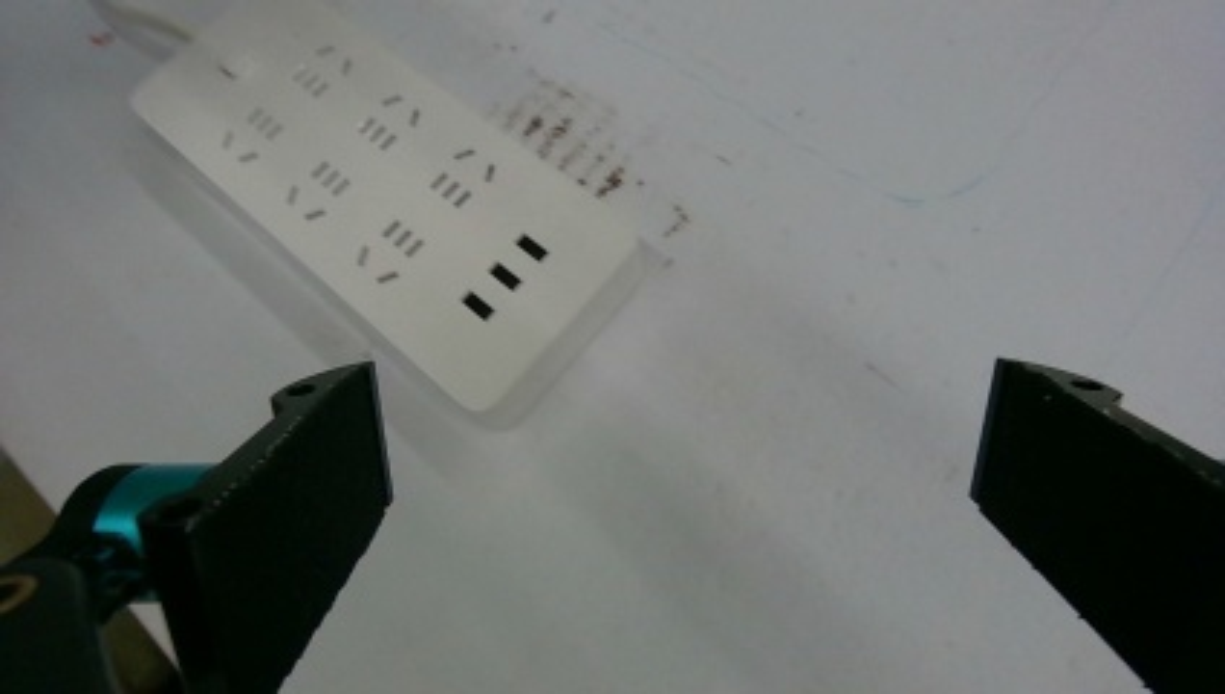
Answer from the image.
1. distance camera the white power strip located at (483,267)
221 millimeters
